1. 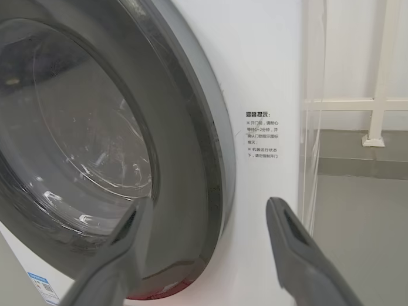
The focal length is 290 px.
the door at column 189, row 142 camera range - 27.1 cm
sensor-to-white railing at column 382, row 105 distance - 110.9 cm
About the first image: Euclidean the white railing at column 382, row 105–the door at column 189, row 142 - 109.6 cm
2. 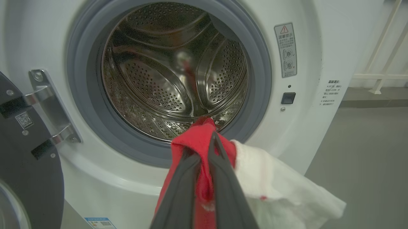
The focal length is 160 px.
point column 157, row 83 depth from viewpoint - 63.7 cm
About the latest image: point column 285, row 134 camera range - 33.5 cm
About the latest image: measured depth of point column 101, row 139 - 30.6 cm
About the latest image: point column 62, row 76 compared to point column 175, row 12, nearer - Point column 62, row 76
